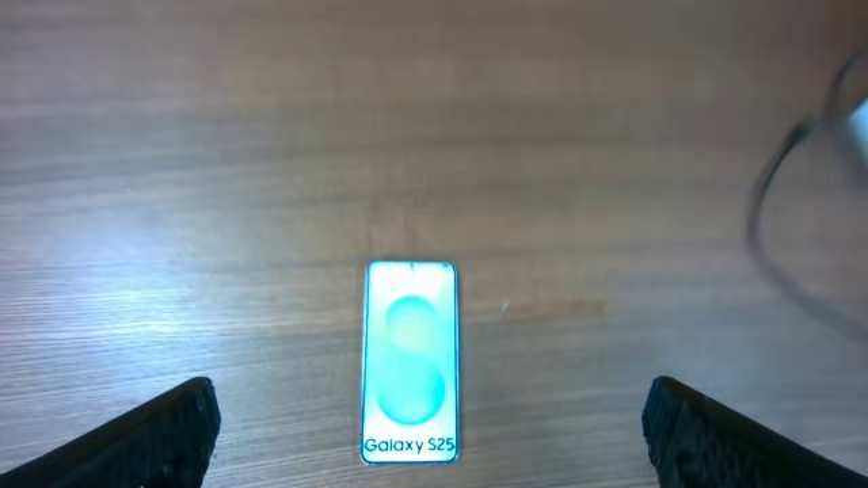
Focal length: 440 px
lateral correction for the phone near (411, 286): left
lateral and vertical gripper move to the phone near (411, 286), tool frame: left 1.8 cm, then down 10.7 cm
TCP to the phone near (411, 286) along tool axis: 22.2 cm
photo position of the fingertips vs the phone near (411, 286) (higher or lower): lower
